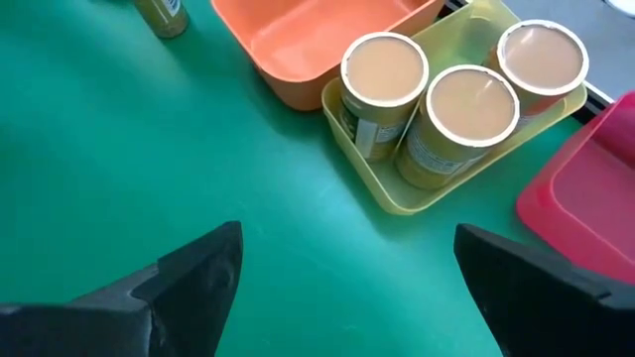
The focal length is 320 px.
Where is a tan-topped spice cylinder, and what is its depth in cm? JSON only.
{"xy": [384, 68], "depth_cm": 21.5}
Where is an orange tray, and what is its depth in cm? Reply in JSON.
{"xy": [294, 34], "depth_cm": 35.7}
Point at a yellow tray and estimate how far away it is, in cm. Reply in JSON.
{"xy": [457, 41], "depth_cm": 31.8}
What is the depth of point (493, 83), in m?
0.21
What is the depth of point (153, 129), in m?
0.34
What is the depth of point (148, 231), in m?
0.30
